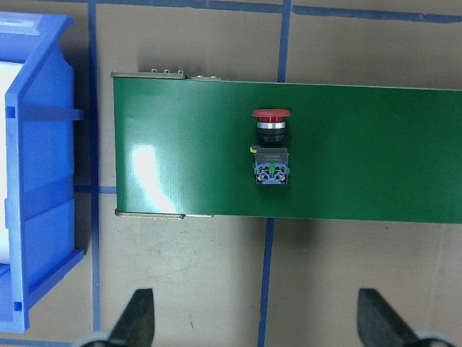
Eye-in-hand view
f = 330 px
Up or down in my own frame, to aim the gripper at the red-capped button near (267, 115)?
It's up in the gripper's frame.
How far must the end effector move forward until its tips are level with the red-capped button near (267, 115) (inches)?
8.1 inches forward.
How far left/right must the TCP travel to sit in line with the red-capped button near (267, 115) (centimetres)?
Looks like 2.2 centimetres right.
